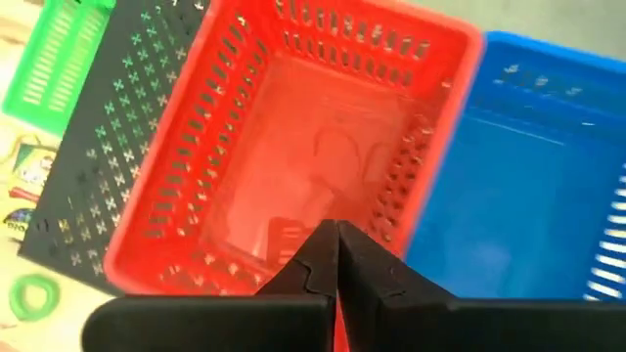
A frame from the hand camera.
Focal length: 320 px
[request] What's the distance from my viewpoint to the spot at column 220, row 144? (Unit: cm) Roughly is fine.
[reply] Estimated at 17 cm.
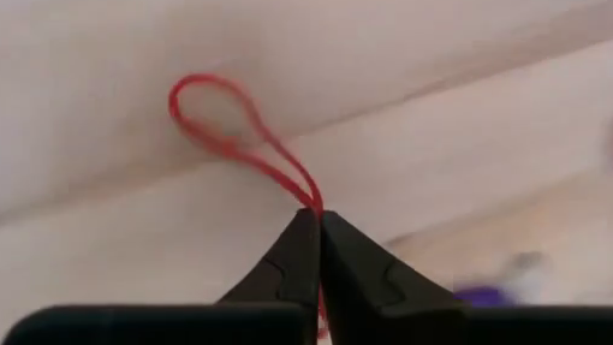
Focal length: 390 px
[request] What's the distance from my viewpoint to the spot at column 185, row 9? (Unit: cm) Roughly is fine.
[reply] Estimated at 10 cm.
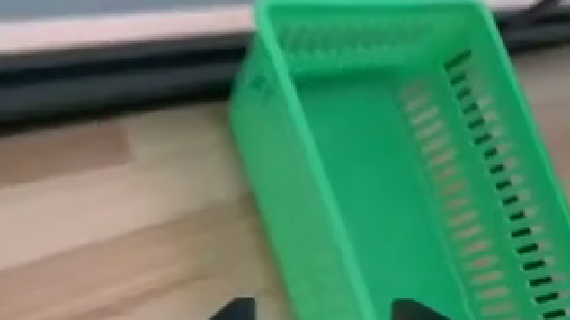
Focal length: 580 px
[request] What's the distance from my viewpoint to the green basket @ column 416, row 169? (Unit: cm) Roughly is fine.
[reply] Estimated at 27 cm.
